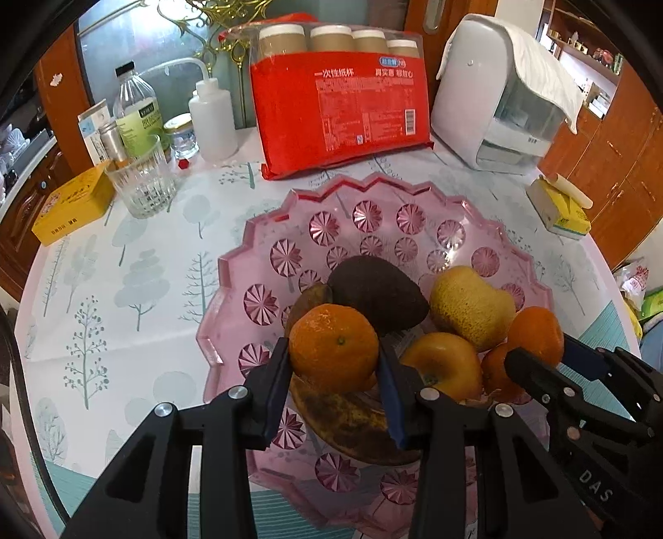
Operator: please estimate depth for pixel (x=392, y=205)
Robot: Roughly 22.5 cm
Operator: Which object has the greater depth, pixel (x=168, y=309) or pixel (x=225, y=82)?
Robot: Pixel (x=225, y=82)
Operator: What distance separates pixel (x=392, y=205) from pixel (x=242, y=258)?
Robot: Roughly 14.3 cm
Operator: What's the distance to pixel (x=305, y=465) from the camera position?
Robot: Roughly 11.5 cm
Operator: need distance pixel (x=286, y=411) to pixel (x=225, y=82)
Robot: Roughly 51.1 cm
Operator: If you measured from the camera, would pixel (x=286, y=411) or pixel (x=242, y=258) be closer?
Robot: Pixel (x=286, y=411)
